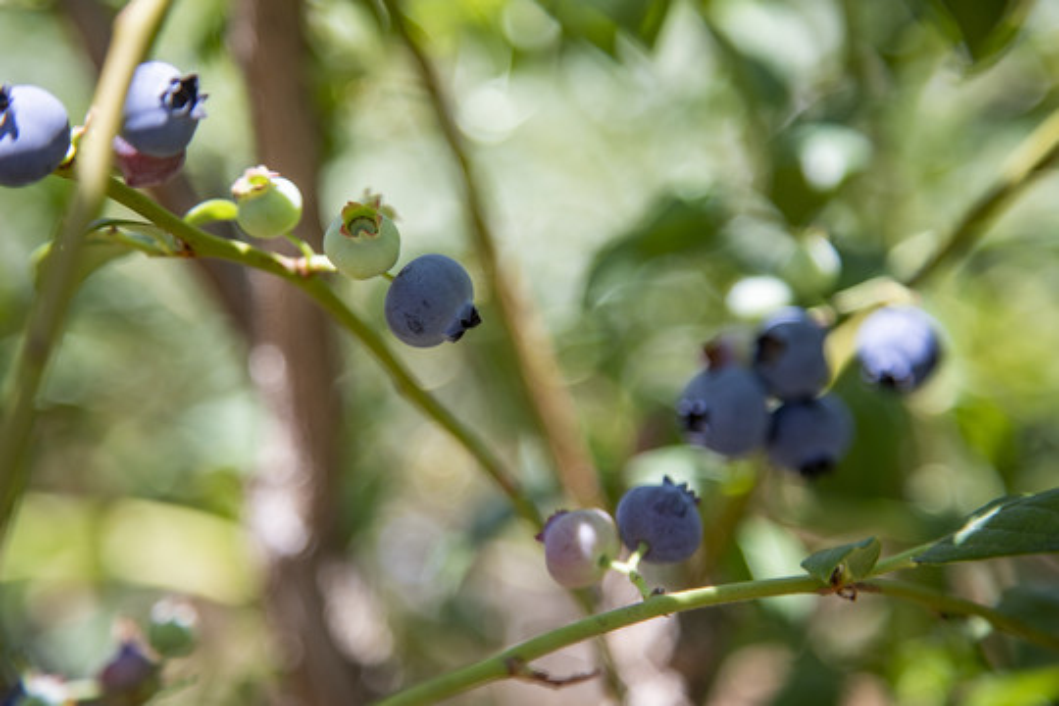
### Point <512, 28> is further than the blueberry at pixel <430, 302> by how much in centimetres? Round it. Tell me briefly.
It's 19 centimetres farther away.

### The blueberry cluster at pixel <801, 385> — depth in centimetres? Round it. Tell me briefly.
Looks like 32 centimetres.

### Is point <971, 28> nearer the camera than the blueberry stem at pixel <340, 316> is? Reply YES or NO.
NO

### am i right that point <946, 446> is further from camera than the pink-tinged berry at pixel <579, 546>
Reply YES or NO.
YES

